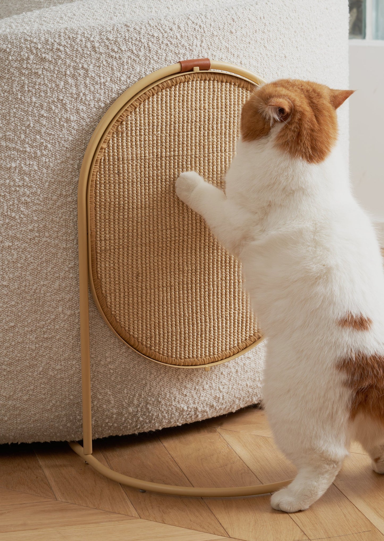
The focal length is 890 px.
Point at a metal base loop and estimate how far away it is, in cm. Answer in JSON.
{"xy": [175, 488], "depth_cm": 115.5}
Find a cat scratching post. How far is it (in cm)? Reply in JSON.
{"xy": [163, 233], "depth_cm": 121.2}
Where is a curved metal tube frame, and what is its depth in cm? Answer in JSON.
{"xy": [88, 282], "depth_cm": 118.9}
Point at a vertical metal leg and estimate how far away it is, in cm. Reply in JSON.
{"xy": [84, 323], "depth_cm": 118.5}
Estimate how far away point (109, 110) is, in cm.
113.8
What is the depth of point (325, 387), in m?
1.071
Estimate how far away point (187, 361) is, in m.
1.257
